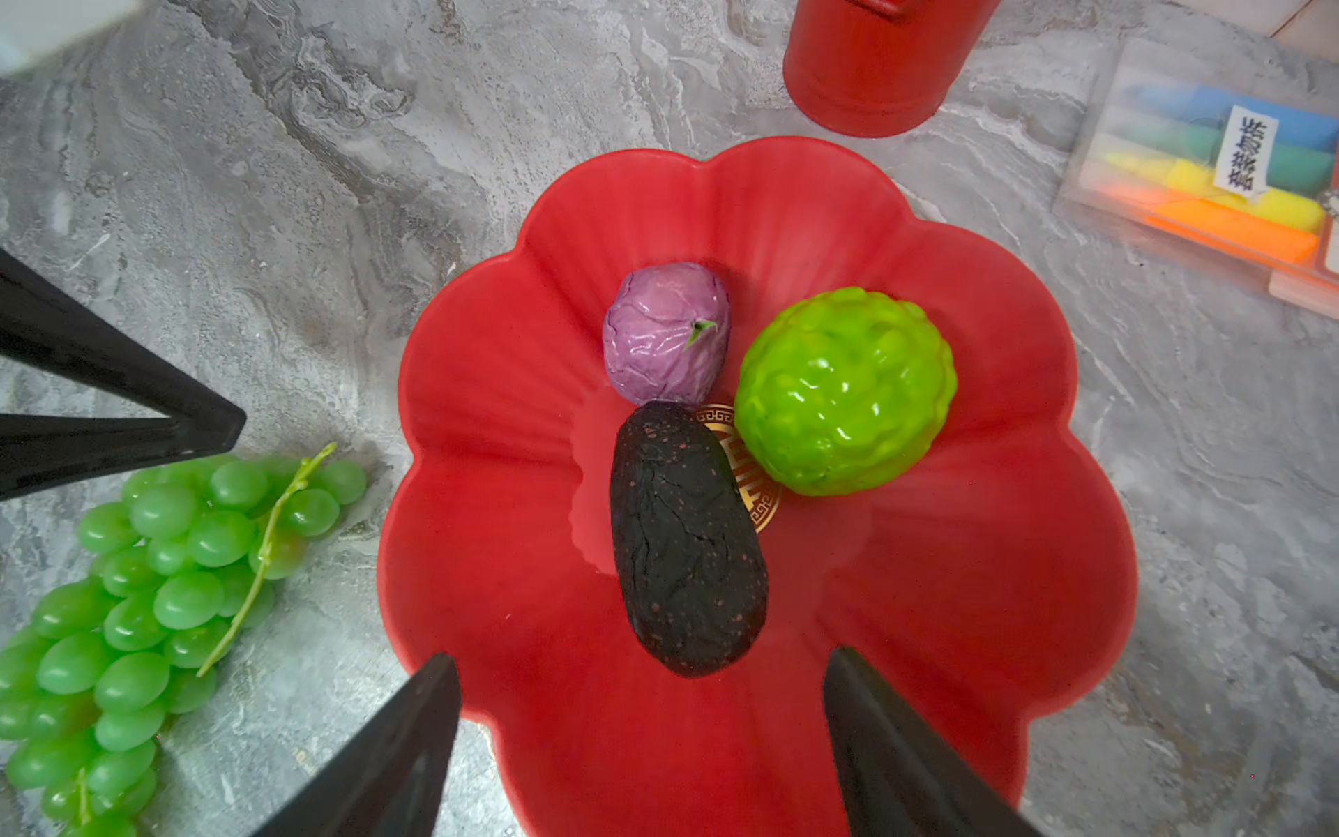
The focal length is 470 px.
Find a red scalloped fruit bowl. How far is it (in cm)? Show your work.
Pixel: (964, 570)
Edge pixels: (386, 522), (1093, 461)
Span in pixels = √((1093 − 386)² + (522 − 461)²) = 710 px
Real span ≈ 23.9 cm
Depth = focal length × real span ÷ span in pixels = 470 × 23.9 ÷ 710 = 15.8 cm
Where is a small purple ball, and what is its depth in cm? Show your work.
Pixel: (667, 321)
Edge pixels: (603, 333), (728, 333)
Span in pixels = 728 − 603 = 125 px
Real span ≈ 4.8 cm
Depth = focal length × real span ÷ span in pixels = 470 × 4.8 ÷ 125 = 18.0 cm
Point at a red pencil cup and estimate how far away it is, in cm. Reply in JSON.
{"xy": [876, 56], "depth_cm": 21.7}
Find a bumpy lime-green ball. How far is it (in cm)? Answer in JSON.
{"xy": [848, 379], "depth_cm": 14.7}
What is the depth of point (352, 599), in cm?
21.1
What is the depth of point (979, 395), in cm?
18.2
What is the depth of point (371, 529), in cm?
21.8
